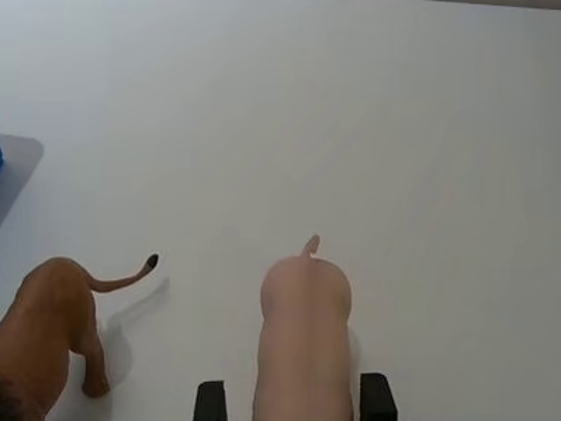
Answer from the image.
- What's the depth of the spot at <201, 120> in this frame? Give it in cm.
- 31.2 centimetres or so.
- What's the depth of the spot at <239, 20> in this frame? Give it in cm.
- 39.7 centimetres or so.
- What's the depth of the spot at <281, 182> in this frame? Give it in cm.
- 27.5 centimetres or so.
